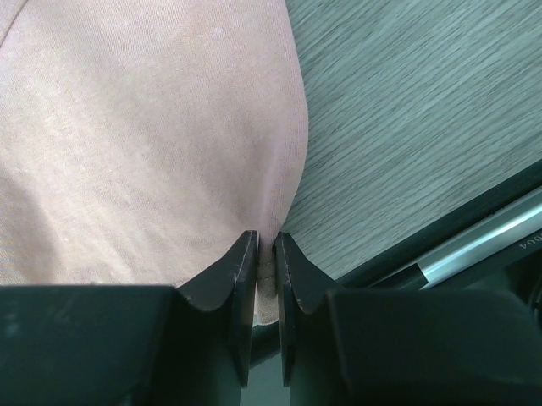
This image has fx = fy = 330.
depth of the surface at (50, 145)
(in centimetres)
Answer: ~15.7 centimetres
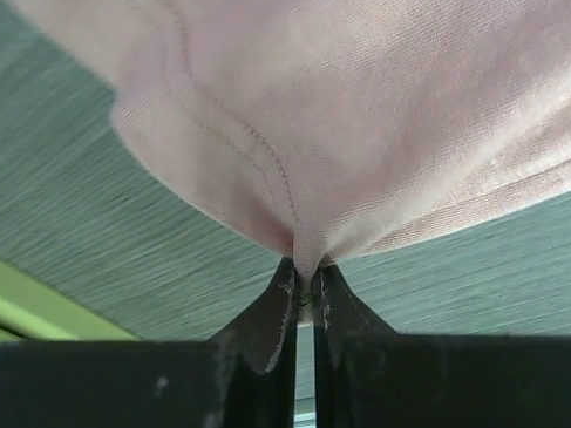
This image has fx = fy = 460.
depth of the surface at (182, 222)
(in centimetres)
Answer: ~17.2 centimetres
